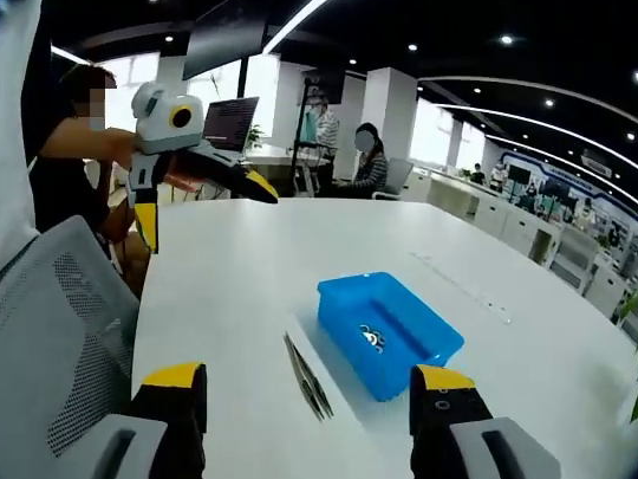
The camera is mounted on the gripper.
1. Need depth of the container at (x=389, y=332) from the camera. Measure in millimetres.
Roughly 315 mm.
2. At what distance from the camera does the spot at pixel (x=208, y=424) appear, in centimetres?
Roughly 16.1 cm.
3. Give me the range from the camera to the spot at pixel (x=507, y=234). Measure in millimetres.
Roughly 2026 mm.
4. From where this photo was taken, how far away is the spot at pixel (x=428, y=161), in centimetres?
Roughly 508.5 cm.
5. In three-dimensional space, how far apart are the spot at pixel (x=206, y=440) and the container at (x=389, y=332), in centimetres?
Roughly 26.1 cm.
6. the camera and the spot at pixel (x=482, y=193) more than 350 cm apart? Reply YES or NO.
NO.
